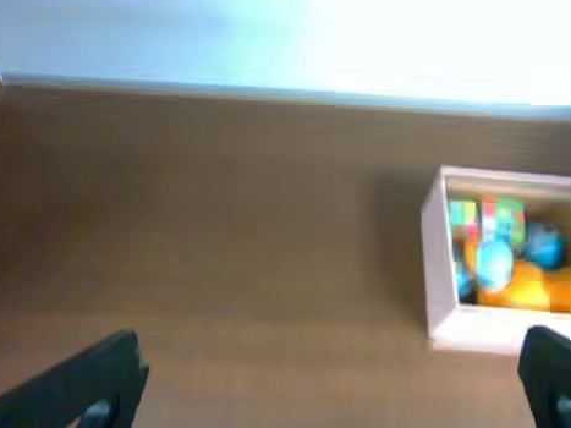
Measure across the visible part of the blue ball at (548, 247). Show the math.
Actual size: about 4.7 cm
Edge pixels: (526, 243), (563, 250)
Apparent size = sqrt((563 - 526)^2 + (250 - 243)^2) = 38 px
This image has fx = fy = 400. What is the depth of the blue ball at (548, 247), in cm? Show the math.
Distance = focal length * actual size / apparent size = 400 * 4.7 / 38 = 49.5 cm
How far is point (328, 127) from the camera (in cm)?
67.6
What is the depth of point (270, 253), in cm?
53.3
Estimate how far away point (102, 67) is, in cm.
67.9
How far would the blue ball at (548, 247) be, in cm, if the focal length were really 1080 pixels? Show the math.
Distance = focal length * actual size / apparent size = 1080 * 4.7 / 38 = 133.6 cm
